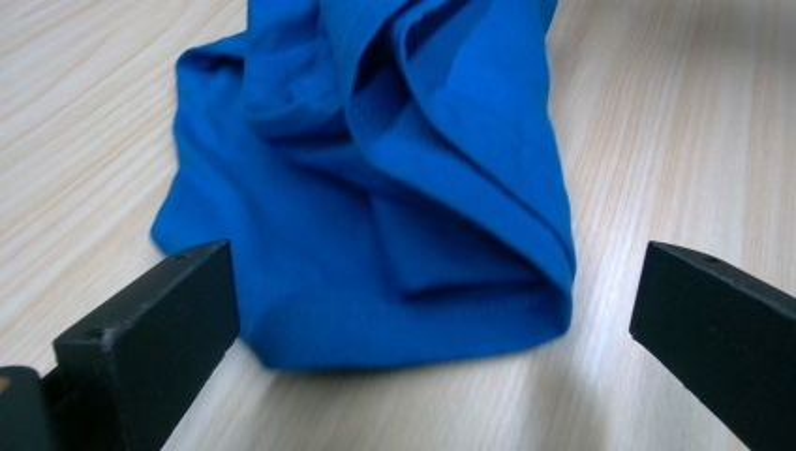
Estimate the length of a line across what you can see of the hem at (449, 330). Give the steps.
Real size: about 8.4 cm
Edges: (249, 345), (569, 322)
Apparent size = sqrt((569 - 249)^2 + (345 - 322)^2) = 321 px
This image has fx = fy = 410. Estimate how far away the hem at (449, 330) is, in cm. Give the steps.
Depth = focal length * real size / apparent size = 410 * 8.4 / 321 = 10.7 cm
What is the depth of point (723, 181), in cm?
14.6
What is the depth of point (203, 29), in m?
0.191
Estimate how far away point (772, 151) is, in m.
0.154
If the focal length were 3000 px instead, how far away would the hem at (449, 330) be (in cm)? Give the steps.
Depth = focal length * real size / apparent size = 3000 * 8.4 / 321 = 78.5 cm
